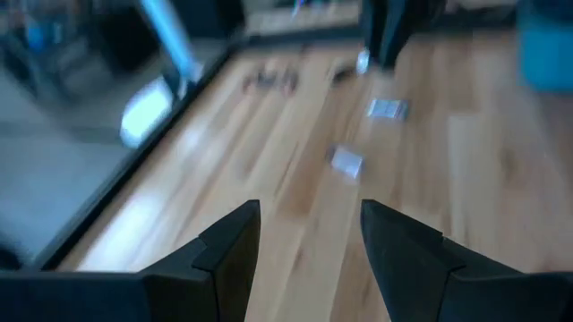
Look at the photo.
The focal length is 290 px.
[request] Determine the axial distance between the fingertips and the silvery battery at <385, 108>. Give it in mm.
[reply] 289
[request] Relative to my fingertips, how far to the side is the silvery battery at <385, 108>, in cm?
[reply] 11.7 right
